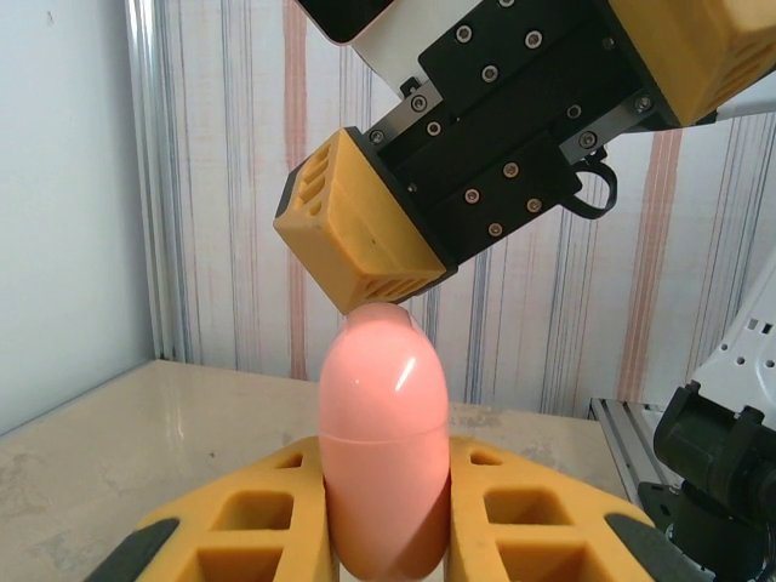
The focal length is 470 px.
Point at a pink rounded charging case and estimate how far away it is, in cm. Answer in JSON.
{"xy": [383, 437], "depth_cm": 7.0}
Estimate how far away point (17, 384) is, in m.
0.67
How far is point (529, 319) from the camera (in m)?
0.71
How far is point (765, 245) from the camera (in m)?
0.61
